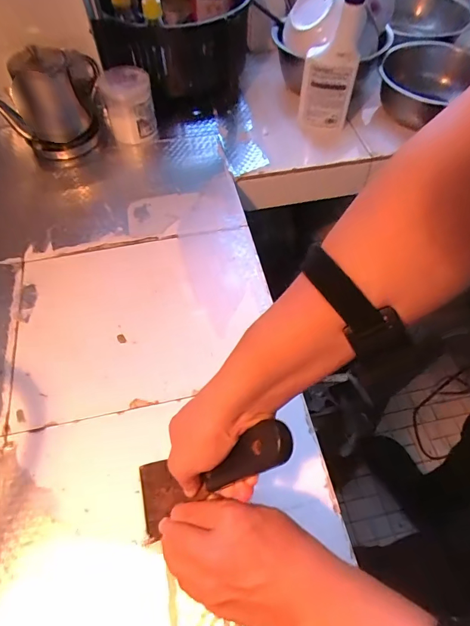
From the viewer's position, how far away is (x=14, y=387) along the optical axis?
0.45 meters

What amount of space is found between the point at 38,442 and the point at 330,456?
2.859 ft

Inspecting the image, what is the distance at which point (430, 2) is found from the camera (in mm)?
892

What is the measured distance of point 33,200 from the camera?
2.194ft

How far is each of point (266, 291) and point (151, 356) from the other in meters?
0.17

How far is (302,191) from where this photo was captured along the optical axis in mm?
714

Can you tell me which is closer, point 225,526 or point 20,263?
point 225,526

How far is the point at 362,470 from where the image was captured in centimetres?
108.5

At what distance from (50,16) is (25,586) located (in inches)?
29.51

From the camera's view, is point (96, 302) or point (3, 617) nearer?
point (3, 617)

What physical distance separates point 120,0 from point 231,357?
0.67m

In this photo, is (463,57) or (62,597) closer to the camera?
(62,597)

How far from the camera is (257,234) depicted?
106.5cm

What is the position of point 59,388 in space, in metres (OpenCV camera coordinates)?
(-0.203, 0.087, 0.451)

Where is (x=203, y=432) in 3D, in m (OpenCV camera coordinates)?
(-0.024, 0.090, 0.293)

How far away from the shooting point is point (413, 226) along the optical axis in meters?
0.23

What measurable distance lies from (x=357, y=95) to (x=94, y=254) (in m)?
0.57

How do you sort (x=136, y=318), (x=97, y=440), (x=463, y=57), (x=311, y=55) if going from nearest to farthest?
1. (x=97, y=440)
2. (x=136, y=318)
3. (x=311, y=55)
4. (x=463, y=57)

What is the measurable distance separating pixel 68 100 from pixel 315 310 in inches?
23.06

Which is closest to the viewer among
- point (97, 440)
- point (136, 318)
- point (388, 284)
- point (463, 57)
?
point (388, 284)

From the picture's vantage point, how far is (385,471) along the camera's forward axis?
1.08m

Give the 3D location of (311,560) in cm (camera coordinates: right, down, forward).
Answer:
(5.5, 17.7, 27.9)

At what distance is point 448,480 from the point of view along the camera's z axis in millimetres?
1030
